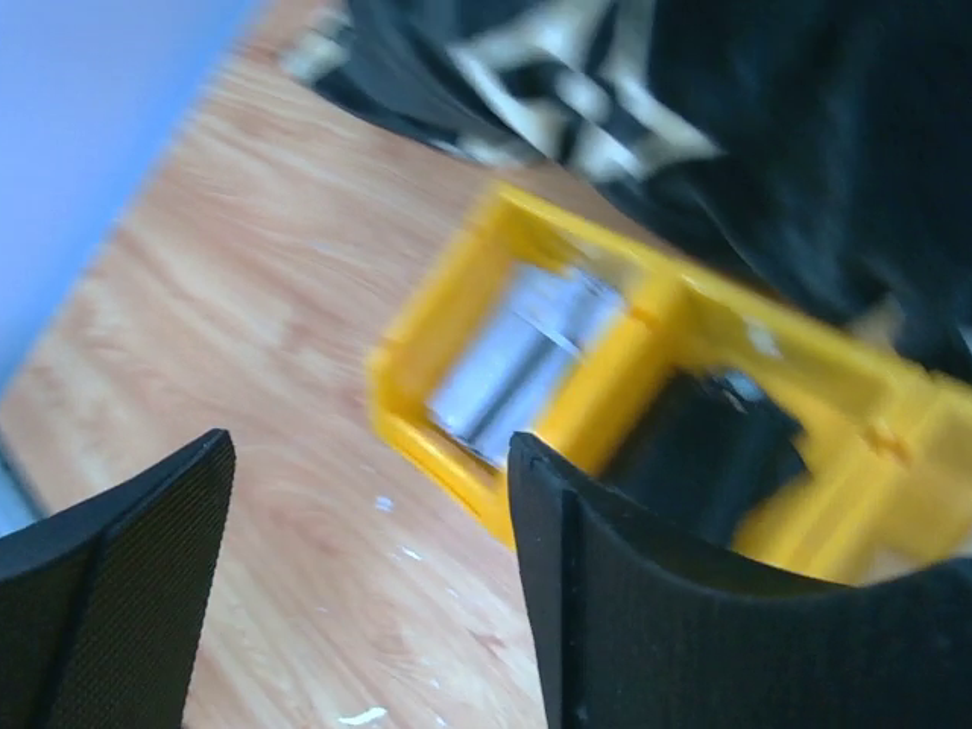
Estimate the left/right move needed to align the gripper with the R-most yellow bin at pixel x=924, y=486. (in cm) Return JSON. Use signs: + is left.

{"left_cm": -23.9}

